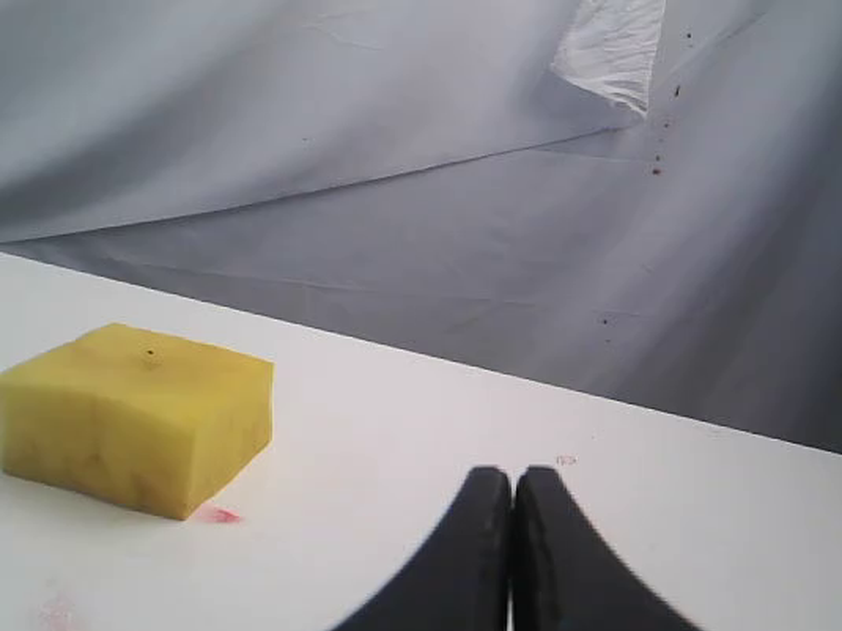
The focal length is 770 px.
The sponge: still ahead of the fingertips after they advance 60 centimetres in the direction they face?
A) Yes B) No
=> B
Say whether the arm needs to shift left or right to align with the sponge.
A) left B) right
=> A
